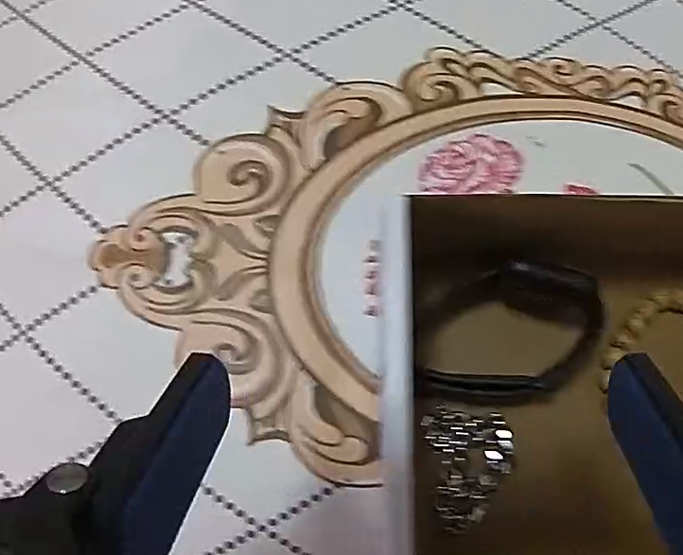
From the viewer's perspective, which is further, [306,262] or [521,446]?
[306,262]

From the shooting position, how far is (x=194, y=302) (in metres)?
0.23

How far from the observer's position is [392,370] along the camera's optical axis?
151 millimetres

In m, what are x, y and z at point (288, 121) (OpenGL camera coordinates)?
(-0.024, 0.068, -0.248)

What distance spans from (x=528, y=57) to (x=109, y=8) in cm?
22.0

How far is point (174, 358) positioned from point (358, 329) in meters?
0.07

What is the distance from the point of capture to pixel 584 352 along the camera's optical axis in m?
0.20

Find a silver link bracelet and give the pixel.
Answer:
(468, 459)

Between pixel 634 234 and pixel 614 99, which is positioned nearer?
pixel 634 234

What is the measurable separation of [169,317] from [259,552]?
0.322 ft

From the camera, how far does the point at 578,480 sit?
0.678ft

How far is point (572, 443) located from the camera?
0.691 feet

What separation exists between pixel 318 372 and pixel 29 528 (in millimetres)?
157

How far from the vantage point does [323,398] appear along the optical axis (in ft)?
0.72

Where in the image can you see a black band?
(525, 326)

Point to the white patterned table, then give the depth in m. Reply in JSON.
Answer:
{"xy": [184, 52], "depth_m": 0.258}

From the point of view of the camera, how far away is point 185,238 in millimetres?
235

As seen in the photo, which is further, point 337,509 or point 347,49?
point 347,49

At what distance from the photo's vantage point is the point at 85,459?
8.33 inches

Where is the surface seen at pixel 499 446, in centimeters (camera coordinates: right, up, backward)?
(5.8, -6.6, -20.9)
